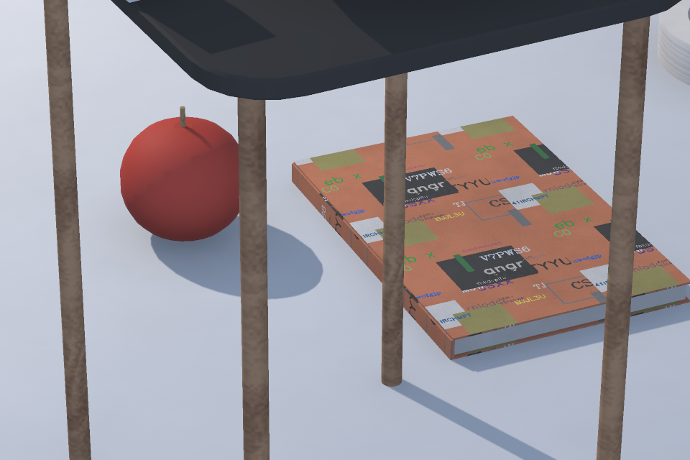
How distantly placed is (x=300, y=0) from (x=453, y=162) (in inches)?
18.01

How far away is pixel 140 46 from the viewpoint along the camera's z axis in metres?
1.51

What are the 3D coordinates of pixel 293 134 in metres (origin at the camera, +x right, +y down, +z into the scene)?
(-0.027, -0.050, 1.417)

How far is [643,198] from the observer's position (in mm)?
1360

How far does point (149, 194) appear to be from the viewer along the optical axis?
1.29 m

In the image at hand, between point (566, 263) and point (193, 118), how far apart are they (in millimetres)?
193

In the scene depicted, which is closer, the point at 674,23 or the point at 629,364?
the point at 629,364

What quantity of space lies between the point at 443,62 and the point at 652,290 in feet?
1.29

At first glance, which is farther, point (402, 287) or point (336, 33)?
point (402, 287)

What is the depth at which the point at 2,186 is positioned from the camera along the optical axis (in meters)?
1.37

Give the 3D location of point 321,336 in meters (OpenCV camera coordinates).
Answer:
(-0.011, 0.049, 1.246)

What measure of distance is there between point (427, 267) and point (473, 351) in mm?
62

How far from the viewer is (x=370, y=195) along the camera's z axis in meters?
1.34

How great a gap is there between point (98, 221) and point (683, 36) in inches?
13.63

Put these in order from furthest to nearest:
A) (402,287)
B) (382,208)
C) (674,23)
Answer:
(674,23)
(382,208)
(402,287)

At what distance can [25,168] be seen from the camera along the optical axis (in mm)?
1384

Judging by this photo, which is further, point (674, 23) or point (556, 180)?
point (674, 23)

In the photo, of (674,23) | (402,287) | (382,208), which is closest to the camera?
(402,287)

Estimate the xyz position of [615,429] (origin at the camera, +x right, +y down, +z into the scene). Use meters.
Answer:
(0.103, 0.076, 1.034)

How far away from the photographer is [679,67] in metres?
1.47

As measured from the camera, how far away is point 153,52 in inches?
59.10

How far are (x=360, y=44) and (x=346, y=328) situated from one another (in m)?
0.38

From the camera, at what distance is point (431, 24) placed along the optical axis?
90.3 centimetres
